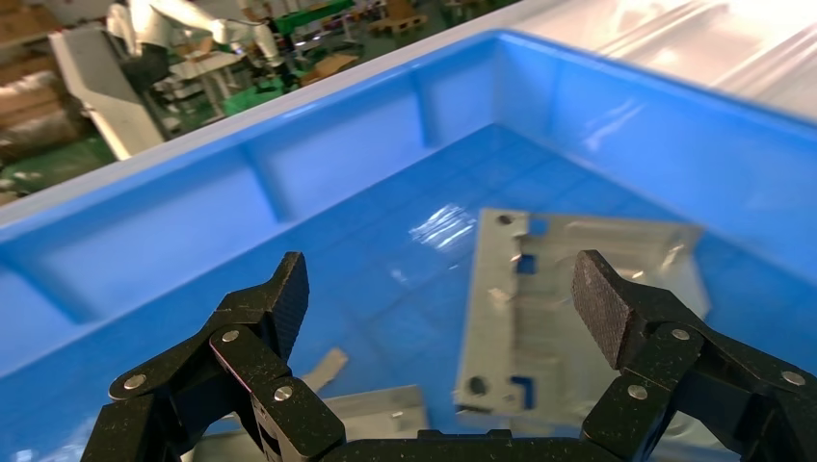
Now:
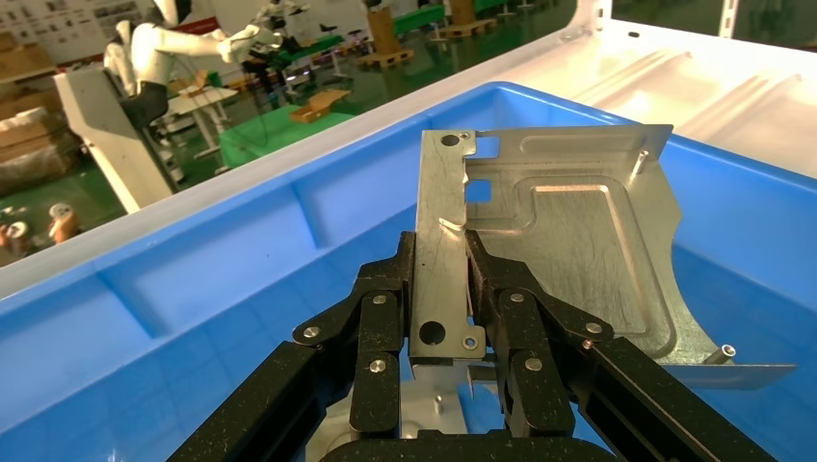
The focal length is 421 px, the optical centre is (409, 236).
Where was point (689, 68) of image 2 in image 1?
[726, 22]
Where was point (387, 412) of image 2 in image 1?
on the gripper
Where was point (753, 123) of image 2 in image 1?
[804, 85]
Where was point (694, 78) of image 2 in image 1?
[732, 33]
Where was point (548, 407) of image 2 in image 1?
on the gripper
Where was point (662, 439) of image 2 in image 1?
on the gripper
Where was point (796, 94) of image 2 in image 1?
out of view
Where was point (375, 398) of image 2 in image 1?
on the gripper
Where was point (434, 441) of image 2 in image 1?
on the gripper
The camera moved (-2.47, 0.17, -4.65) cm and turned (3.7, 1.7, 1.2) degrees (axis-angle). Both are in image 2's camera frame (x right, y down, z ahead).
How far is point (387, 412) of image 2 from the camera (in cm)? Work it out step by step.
Match in image 1: it moves with the camera, so can't triangulate
Depth ≈ 8.4 cm
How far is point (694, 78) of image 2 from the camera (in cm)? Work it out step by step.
Match in image 1: (732, 33)
Lens distortion: small
With the camera's turn undone = (732, 33) rotated by (-3.7, -1.7, -1.2) degrees = (700, 63)
Shift in y = 63 - 78 = -15 px
Pixels from centre = 63 - 236 = -173 px
Depth = (focal length * move down - pixels from centre * move ahead) / shift = (421 * 0.17 - (-173) * (-4.65)) / (-15) = (71.57 - 804.45) / (-15) = -732.88 / (-15) = 48.9 cm
